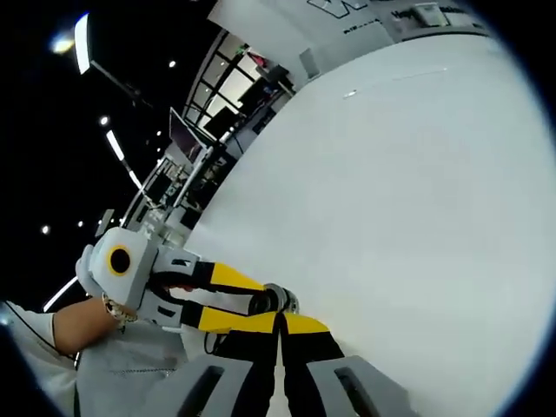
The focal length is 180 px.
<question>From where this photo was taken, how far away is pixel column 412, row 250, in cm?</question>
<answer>10.0 cm</answer>
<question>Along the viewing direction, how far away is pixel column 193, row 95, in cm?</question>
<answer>305.0 cm</answer>
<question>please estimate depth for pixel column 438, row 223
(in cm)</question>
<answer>9.3 cm</answer>
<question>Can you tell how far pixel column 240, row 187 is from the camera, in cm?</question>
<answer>44.6 cm</answer>
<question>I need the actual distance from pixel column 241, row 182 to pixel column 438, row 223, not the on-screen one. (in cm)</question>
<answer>44.5 cm</answer>
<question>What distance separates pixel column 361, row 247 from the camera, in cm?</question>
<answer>13.2 cm</answer>
